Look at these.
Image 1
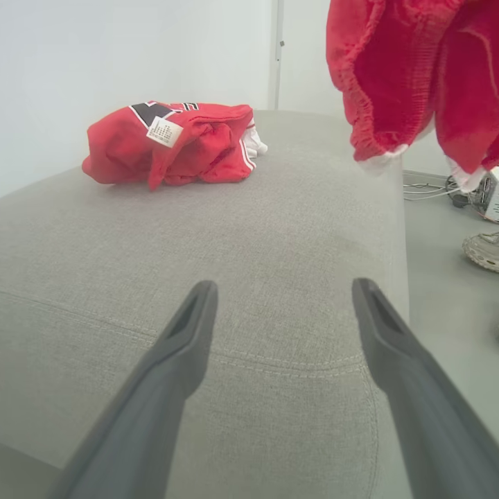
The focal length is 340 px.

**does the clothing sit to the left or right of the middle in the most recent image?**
left

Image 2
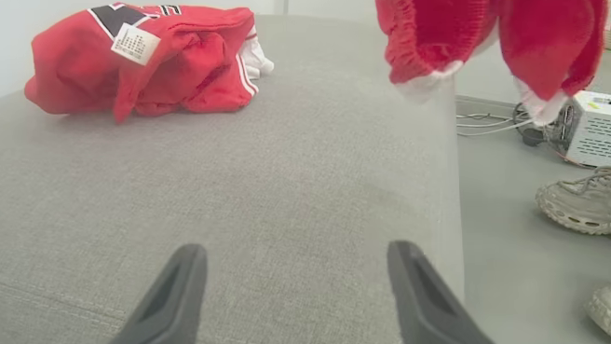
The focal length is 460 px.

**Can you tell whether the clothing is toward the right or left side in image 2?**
left

